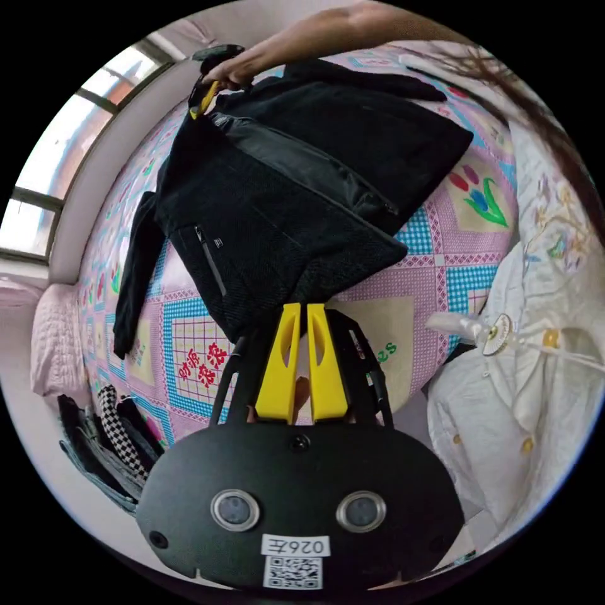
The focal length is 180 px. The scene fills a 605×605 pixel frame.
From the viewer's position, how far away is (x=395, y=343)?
0.201 metres

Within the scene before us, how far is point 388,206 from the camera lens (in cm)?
19.0

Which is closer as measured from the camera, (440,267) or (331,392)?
(331,392)

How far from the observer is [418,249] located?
196mm

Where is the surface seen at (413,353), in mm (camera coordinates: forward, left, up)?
(195, -136, -57)

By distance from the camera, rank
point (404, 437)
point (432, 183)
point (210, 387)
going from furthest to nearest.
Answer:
point (210, 387) > point (432, 183) > point (404, 437)

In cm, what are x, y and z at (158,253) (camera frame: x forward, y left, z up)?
(31.5, 34.1, 12.7)

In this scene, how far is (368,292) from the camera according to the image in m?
0.211

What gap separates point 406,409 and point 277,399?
0.217m

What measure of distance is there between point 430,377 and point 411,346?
0.174ft

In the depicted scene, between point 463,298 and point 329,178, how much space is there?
248 millimetres

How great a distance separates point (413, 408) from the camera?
0.624 feet

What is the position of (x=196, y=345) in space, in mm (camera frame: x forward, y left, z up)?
(271, 189, -64)

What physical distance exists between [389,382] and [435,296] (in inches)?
4.91

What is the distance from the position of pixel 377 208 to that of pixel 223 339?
28.7cm

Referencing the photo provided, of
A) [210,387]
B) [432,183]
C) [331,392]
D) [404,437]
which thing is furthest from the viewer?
[210,387]

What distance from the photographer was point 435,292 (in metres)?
0.192

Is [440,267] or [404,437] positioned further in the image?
[440,267]

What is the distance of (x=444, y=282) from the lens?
0.189 m

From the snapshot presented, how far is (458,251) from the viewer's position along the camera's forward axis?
18.3cm

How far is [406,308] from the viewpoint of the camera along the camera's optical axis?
200mm

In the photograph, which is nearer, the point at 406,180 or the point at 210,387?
the point at 406,180

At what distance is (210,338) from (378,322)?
0.834 feet
